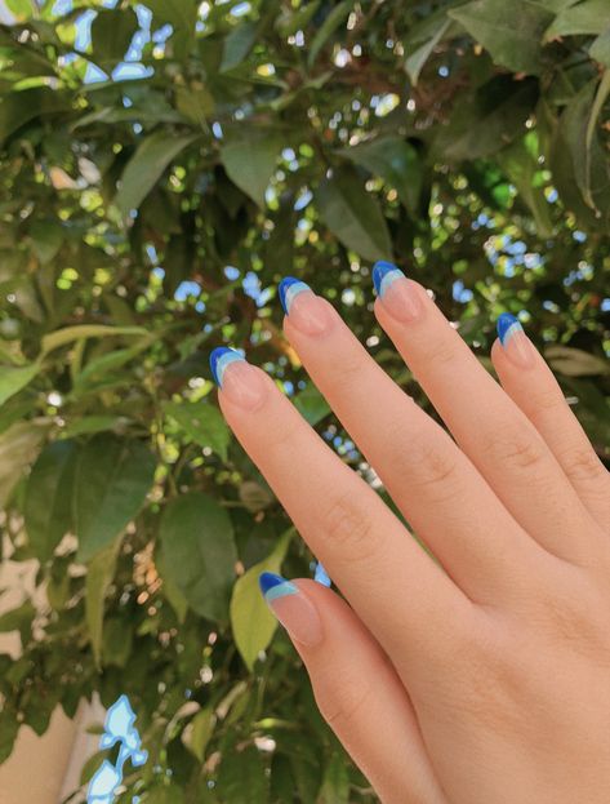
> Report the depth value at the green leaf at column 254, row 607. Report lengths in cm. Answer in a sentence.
The camera depth at the green leaf at column 254, row 607 is 62 cm.
